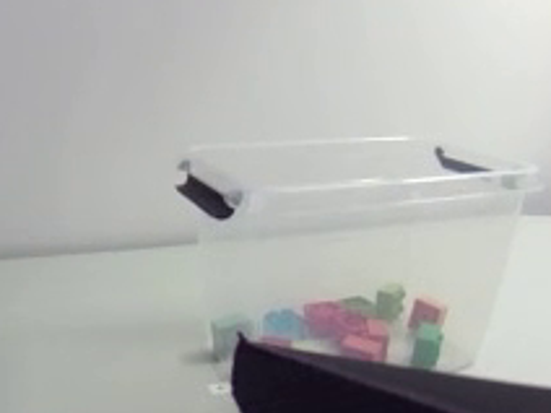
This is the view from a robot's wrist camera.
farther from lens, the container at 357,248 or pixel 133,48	Pixel 133,48
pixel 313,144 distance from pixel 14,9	41.9 centimetres
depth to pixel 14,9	66.6 centimetres
